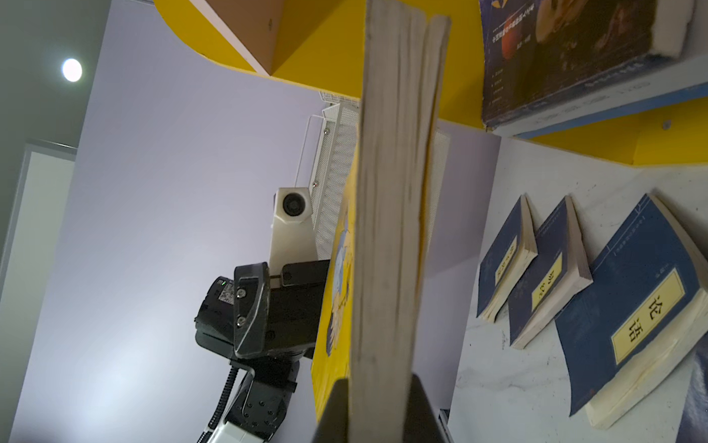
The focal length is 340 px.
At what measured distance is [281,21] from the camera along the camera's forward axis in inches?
12.98

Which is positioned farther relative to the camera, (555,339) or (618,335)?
(555,339)

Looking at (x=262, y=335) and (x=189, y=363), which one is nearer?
(x=262, y=335)

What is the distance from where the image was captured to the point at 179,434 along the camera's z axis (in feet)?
2.685

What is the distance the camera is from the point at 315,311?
30.7cm

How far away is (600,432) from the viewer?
344mm

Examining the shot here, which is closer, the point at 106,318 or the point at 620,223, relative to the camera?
the point at 620,223

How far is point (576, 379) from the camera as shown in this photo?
0.359 meters

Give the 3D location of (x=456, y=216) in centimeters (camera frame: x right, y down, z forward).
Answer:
(24.5, -1.3, 79.5)

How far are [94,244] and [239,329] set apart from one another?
2.351ft

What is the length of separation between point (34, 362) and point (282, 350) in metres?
0.841

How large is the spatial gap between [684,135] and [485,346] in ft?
1.513

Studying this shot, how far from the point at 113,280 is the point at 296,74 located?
2.354ft

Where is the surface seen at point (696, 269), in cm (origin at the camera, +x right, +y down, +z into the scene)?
(25.3, 3.3, 23.9)

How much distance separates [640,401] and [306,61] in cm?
43.3

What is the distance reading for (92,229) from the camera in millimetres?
799

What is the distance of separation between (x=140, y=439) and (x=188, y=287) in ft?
1.083

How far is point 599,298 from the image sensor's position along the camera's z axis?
13.96 inches

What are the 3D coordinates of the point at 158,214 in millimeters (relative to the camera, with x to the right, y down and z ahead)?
(-439, -17, 796)

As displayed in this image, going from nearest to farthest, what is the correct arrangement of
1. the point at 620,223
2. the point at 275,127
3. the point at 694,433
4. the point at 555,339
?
the point at 694,433
the point at 620,223
the point at 555,339
the point at 275,127

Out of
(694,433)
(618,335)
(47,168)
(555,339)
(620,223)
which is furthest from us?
(47,168)

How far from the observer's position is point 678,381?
0.273 metres

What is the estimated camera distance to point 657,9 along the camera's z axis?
0.127 meters
